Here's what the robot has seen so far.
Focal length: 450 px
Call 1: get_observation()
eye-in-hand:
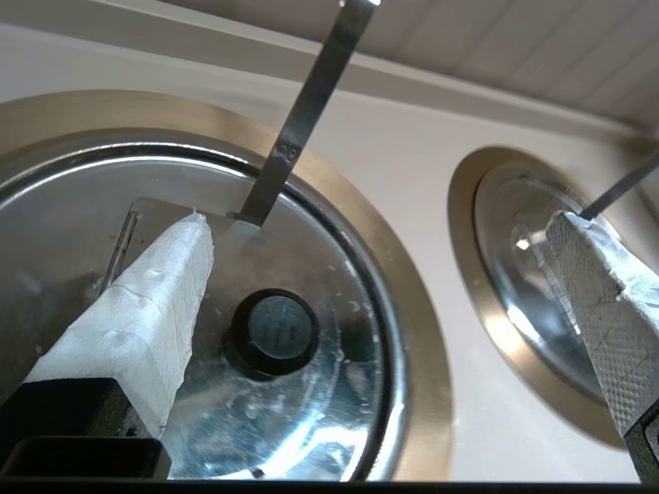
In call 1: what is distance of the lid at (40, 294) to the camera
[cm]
19.7 cm

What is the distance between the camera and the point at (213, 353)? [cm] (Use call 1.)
22.0 cm

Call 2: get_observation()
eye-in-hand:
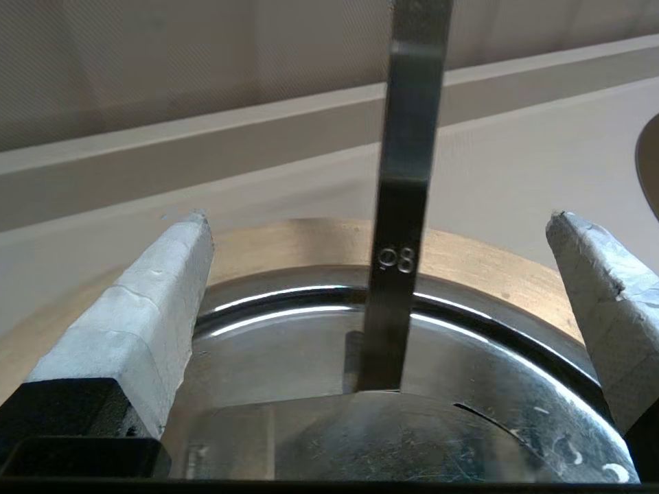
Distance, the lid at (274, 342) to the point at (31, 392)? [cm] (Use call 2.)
9.7 cm

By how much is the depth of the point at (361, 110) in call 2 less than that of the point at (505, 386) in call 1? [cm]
6.4 cm

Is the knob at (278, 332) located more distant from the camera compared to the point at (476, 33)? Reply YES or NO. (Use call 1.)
NO

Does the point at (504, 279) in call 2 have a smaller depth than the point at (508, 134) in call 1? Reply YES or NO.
YES

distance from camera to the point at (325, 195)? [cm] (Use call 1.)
30.6 cm

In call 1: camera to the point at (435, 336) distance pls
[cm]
29.2 cm

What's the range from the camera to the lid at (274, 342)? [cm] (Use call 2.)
16.4 cm

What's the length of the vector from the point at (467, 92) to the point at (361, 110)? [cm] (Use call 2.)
7.1 cm

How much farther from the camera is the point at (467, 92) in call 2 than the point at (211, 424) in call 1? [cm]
6.0 cm

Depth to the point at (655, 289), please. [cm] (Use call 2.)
9.0 cm

